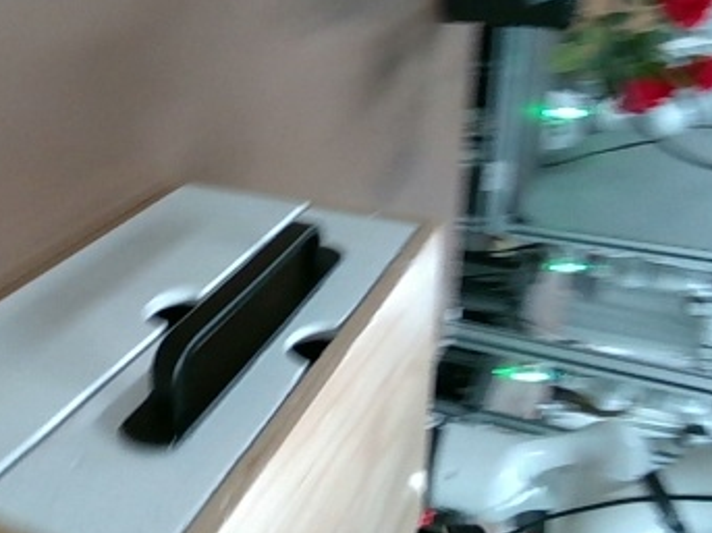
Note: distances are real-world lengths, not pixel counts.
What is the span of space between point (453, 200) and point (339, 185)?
2.301 feet

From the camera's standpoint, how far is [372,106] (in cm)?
104.2

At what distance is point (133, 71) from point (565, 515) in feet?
2.388

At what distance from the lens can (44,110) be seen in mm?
456

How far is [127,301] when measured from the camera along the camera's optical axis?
1.435 feet

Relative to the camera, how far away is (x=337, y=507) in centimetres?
43.8

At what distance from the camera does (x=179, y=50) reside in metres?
0.583

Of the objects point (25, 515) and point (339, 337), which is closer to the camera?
point (25, 515)

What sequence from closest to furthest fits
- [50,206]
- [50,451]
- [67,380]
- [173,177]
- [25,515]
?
[25,515], [50,451], [67,380], [50,206], [173,177]

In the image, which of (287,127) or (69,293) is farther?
(287,127)

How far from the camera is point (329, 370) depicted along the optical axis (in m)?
0.388

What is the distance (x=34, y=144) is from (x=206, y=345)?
0.193 m

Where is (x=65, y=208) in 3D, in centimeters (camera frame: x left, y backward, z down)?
(18.5, -49.3, -3.7)

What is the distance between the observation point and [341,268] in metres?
0.480

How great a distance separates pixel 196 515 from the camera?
29.7 cm

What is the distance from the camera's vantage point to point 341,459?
42.5 cm

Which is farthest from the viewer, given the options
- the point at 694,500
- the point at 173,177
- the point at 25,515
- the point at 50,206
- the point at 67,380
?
the point at 694,500

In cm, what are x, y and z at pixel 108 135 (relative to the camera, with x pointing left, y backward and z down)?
(16.6, -52.1, -8.8)

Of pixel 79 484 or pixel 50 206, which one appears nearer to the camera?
pixel 79 484

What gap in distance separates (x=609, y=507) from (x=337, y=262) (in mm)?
623

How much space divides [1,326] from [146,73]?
0.722 feet

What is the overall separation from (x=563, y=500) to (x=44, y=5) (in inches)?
32.72

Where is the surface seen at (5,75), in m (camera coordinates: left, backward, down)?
(0.194, -0.421, -0.106)
